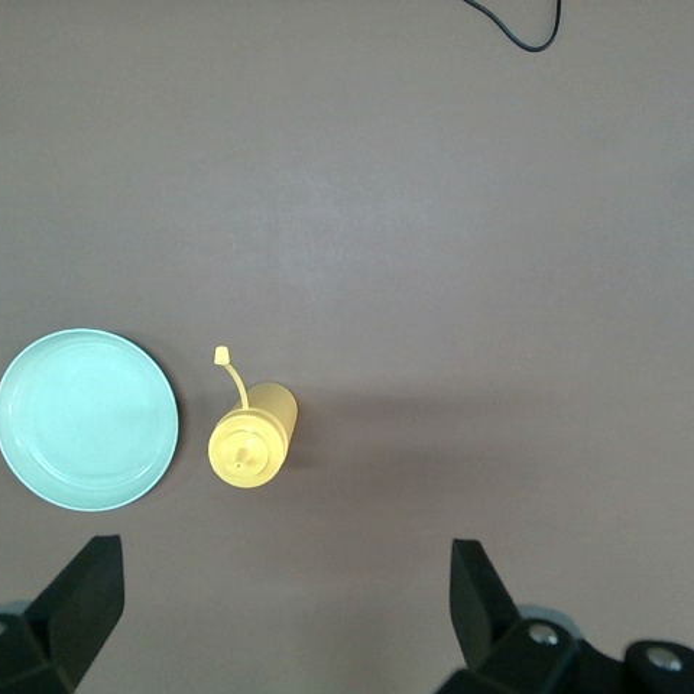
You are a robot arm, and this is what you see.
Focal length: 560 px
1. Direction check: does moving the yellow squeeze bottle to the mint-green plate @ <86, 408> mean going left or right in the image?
left
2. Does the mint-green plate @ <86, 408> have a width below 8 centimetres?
no
